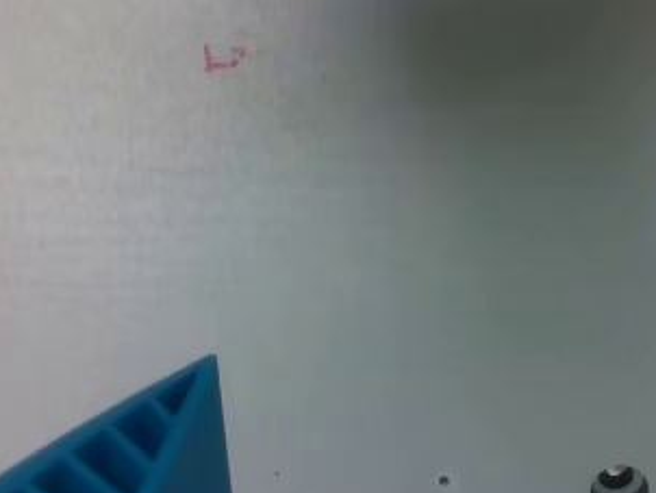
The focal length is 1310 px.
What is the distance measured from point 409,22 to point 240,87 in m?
0.039

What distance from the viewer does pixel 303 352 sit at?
12.31 inches

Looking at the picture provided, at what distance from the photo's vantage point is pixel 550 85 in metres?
0.282

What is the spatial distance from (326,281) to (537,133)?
0.196ft

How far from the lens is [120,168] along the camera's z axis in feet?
0.978

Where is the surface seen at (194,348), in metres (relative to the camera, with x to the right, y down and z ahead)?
(-0.031, 0.024, 0.314)

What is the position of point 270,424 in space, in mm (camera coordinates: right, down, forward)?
(-14, 43, 321)

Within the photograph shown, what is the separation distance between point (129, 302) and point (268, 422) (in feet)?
0.144

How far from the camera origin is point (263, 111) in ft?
0.952

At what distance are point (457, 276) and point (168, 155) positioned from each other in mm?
70

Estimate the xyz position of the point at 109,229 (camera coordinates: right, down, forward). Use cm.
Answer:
(-4.9, -0.4, 30.4)

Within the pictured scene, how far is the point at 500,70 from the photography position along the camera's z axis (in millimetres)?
282

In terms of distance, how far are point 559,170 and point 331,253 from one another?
0.182 ft

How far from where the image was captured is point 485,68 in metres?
0.282

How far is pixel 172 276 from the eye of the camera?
1.009 ft

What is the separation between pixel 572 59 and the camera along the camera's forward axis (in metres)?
0.280

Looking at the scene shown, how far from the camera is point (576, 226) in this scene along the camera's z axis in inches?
11.60
